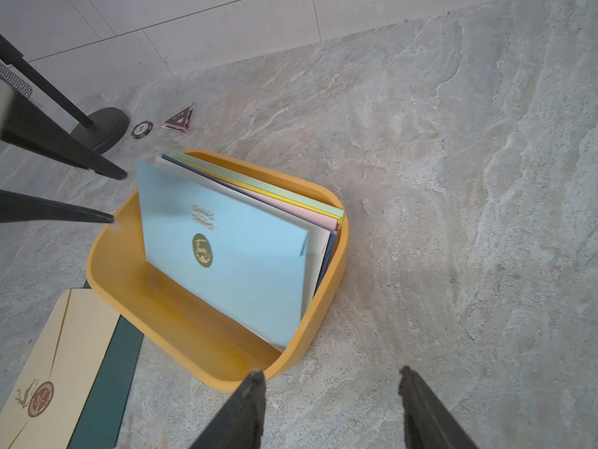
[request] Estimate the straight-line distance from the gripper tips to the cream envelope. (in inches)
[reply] approximately 14.2 inches
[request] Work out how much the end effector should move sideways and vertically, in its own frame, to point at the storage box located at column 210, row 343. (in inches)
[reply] 4.4 inches to the left / 3.8 inches down
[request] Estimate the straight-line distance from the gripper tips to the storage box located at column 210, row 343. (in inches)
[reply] approximately 7.0 inches
